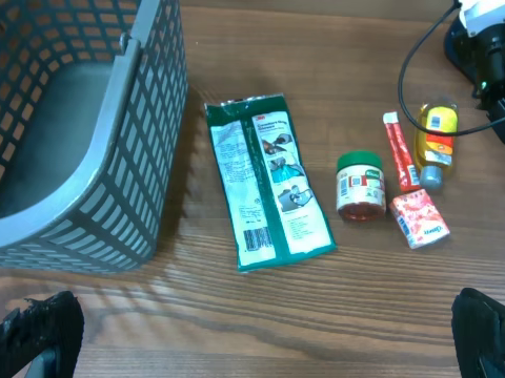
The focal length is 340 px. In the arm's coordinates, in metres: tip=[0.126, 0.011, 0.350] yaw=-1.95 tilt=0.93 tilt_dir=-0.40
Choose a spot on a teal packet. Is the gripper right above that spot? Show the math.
Teal packet: pixel (278, 219)
Where the gripper would land: (266, 351)
Gap right in the image ≈ 0.013 m
Gap up in the image ≈ 0.171 m
Image right, in the arm's axes = (cos(yaw), sin(yaw)) = (cos(-1.95), sin(-1.95)) = (-0.370, -0.929)
Image up, in the arm's axes = (-sin(yaw), cos(yaw)) = (0.929, -0.370)
Move = gap right · image right + gap up · image up = 0.013 · (-0.370, -0.929) + 0.171 · (0.929, -0.370) = (0.154, -0.075) m
New position = tip + move = (0.126, 0.011) + (0.154, -0.075) = (0.280, -0.064) m
Distance to move = √(0.154² + (-0.075)²) = 0.171 m
Lined up (within 0.02 m)? 0.171 ≥ 0.02, so no
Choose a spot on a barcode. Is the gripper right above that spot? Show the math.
Barcode: pixel (257, 236)
Where the gripper would land: (266, 351)
Gap right in the image ≈ -0.016 m
Gap up in the image ≈ 0.145 m
Image right, in the arm's axes = (cos(yaw), sin(yaw)) = (cos(-1.95), sin(-1.95)) = (-0.370, -0.929)
Image up, in the arm's axes = (-sin(yaw), cos(yaw)) = (0.929, -0.370)
Move = gap right · image right + gap up · image up = -0.016 · (-0.370, -0.929) + 0.145 · (0.929, -0.370) = (0.141, -0.039) m
New position = tip + move = (0.126, 0.011) + (0.141, -0.039) = (0.267, -0.028) m
Distance to move = √(0.141² + (-0.039)²) = 0.146 m
Lined up (within 0.02 m)? 0.146 ≥ 0.02, so no
